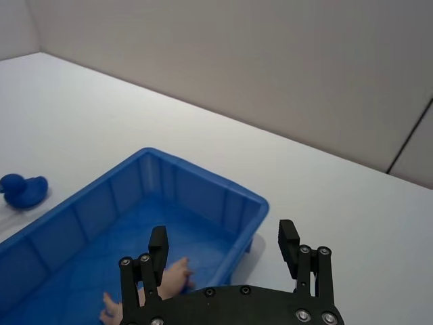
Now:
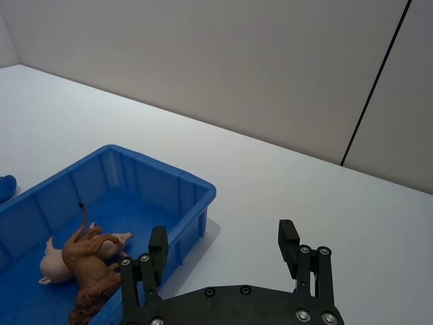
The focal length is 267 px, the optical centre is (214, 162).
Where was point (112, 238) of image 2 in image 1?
hidden
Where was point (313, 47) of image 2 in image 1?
[371, 45]
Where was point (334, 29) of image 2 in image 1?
[399, 24]
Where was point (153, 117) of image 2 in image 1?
[183, 113]
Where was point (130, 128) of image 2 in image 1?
[160, 126]
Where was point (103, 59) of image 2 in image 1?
[131, 50]
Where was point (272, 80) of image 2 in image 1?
[318, 80]
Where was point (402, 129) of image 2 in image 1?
out of view
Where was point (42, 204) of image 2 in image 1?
[80, 214]
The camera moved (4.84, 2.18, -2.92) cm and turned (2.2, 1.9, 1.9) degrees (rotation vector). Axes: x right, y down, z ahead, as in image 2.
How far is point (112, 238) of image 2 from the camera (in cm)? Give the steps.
Same point in image 1: hidden, so can't triangulate
Depth: about 28.2 cm
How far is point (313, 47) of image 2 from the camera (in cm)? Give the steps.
Same point in image 1: (371, 45)
Lens distortion: small
With the camera's turn undone = (371, 45) rotated by (-2.2, -1.9, -1.9) degrees = (353, 54)
Disparity in x = 353 - 313 = 40 px
Pixels from centre = 353 - 214 = 139 px
Depth = (focal length * move right - pixels from centre * move ahead) / disparity = (267 * 4.84 - 139 * (-2.92)) / 40 = (1292.28 - (-405.88)) / 40 = 1698.16 / 40 = 42.5 cm
